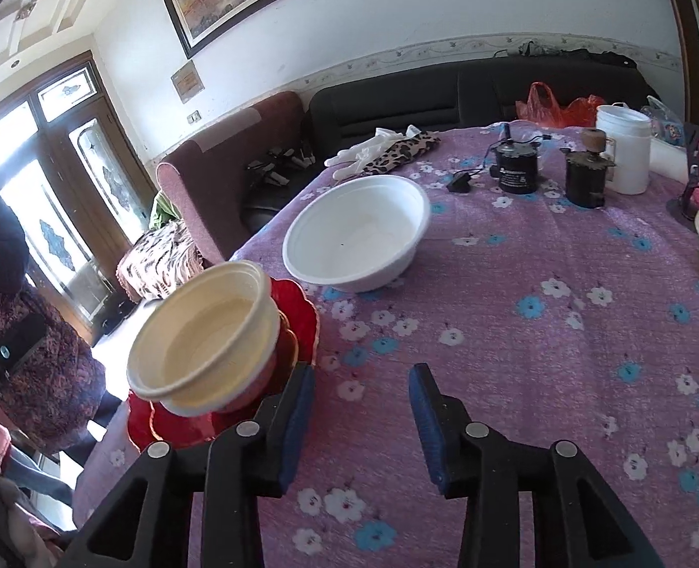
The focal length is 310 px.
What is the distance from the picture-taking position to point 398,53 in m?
1.29

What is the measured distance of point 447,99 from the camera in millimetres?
1179

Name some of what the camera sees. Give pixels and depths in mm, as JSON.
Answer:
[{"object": "white bowl", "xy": [359, 235], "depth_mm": 355}]

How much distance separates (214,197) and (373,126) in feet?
2.75

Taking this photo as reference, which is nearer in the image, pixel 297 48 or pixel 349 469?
pixel 349 469

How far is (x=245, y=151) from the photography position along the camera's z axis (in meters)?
1.34

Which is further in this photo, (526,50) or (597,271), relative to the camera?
(526,50)

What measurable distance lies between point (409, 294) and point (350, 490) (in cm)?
17.7

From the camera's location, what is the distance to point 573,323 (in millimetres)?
181

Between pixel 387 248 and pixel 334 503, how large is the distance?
0.823ft

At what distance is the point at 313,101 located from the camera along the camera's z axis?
1496 mm

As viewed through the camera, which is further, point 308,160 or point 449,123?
point 308,160

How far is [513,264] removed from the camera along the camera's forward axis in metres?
0.26

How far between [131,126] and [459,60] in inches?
121.95

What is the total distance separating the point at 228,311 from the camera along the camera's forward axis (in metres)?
0.27

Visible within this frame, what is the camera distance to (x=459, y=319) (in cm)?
23.9

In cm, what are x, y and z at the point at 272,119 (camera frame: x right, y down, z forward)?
(-42.6, -89.9, 147.3)

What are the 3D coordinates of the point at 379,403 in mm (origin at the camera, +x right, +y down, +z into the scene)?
(21, 85, 209)
